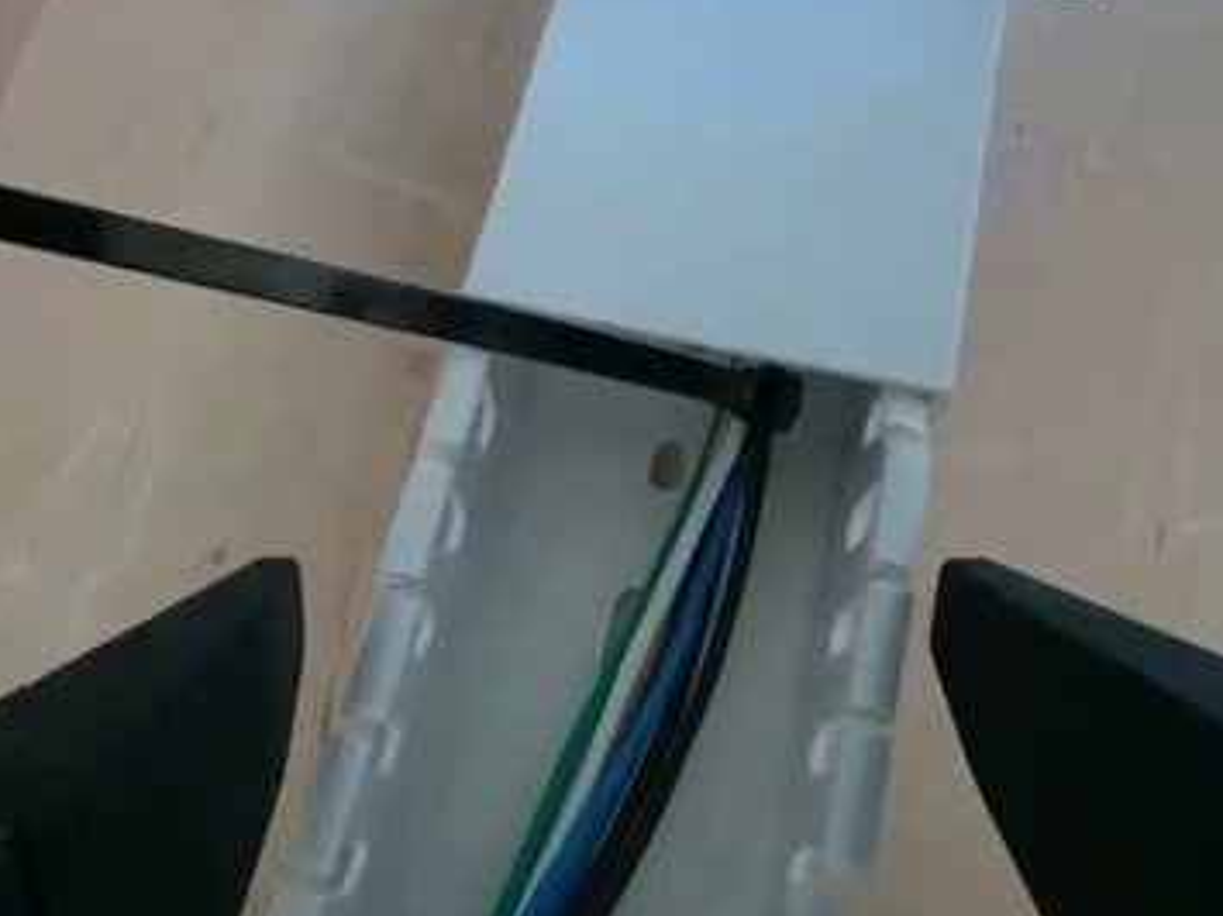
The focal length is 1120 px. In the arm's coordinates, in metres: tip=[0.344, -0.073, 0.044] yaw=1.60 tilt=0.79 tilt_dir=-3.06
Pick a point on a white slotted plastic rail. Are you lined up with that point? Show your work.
White slotted plastic rail: pixel (570, 724)
Going straight down, the gripper lands at: (585, 716)
Offset right in the image ≈ -0.002 m
Offset up in the image ≈ -0.001 m
Image right, in the arm's axes = (cos(yaw), sin(yaw)) = (cos(1.60), sin(1.60)) = (-0.029, 1.000)
Image up, in the arm's axes = (-sin(yaw), cos(yaw)) = (-1.000, -0.029)
Move = offset right * image right + offset up * image up = -0.002 * (-0.029, 1.000) + (-0.001) * (-1.000, -0.029) = (0.001, -0.002) m
New position = tip + move = (0.344, -0.073) + (0.001, -0.002) = (0.345, -0.075) m
Length of the move = sqrt(0.001^2 + (-0.002)^2) = 0.002 m
Lined up (within 0.02 m)? 0.002 < 0.02, so yes
